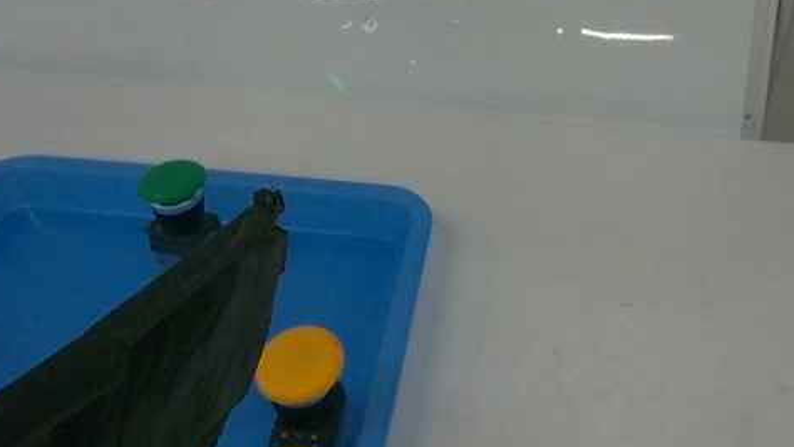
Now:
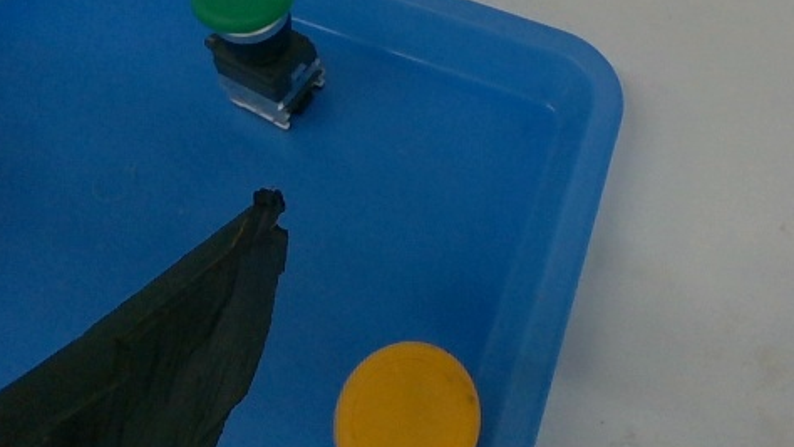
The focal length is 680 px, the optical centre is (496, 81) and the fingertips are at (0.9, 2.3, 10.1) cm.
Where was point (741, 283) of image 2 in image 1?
[533, 315]
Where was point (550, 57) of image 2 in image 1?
[379, 201]
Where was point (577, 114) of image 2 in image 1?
[402, 233]
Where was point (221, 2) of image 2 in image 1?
[157, 185]
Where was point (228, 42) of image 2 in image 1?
[162, 216]
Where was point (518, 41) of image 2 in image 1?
[357, 195]
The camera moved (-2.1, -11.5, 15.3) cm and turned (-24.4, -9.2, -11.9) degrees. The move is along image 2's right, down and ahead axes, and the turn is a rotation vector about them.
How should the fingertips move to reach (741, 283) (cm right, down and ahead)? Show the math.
Same point in image 1: (533, 315)
Lens distortion: small
Corrected for the turn = (533, 315) rotated by (24.4, 9.2, 11.9) degrees = (622, 33)
Disparity in y = 33 − 283 = -250 px
Pixels from centre = 33 − 81 = -48 px
Depth = (focal length × move down − pixels from centre × move ahead) / disparity = (680 × (-11.5) − (-48) × 15.3) / (-250) = (-7820 − (-734.4)) / (-250) = -7085.6 / (-250) = 28.3 cm
Right of the camera = (x − centre x) × depth / focal length = (741 − 496) × 28.3 / 680 = 10.2 cm
Down from the camera = (y − centre y) × depth / focal length = (283 − 81) × 28.3 / 680 = 8.4 cm
Offset = (right, down, depth) − fingertips = (10.2, 8.4, 28.3) − (0.9, 2.3, 10.1) = (9.3, 6.1, 18.2) cm
Between the fingers? no
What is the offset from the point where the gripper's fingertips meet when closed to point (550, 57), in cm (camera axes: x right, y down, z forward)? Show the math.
Same point in image 1: (379, 201)
Lens distortion: small
Corrected for the turn = (379, 201) rotated by (24.4, 9.2, 11.9) degrees = (497, -107)
Disparity in y = -107 − 57 = -164 px
Pixels from centre = -107 − 81 = -188 px
Depth = (focal length × move down − pixels from centre × move ahead) / disparity = (680 × (-11.5) − (-188) × 15.3) / (-164) = (-7820 − (-2876.4)) / (-164) = -4943.6 / (-164) = 30.1 cm
Right of the camera = (x − centre x) × depth / focal length = (550 − 496) × 30.1 / 680 = 2.4 cm
Down from the camera = (y − centre y) × depth / focal length = (57 − 81) × 30.1 / 680 = -1.1 cm
Offset = (right, down, depth) − fingertips = (2.4, -1.1, 30.1) − (0.9, 2.3, 10.1) = (1.5, -3.4, 20.0) cm
Between the fingers? no
